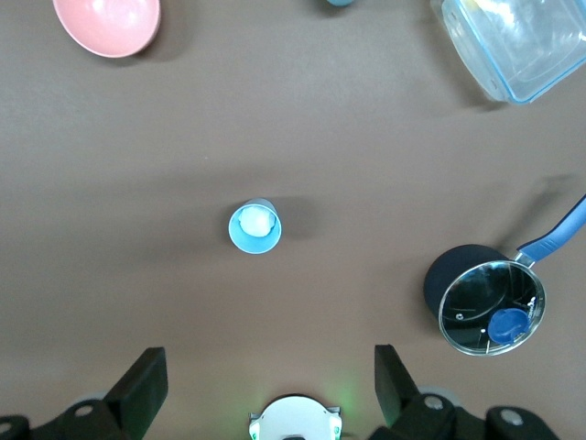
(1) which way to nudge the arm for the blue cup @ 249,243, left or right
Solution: left
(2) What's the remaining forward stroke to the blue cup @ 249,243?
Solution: 408 mm
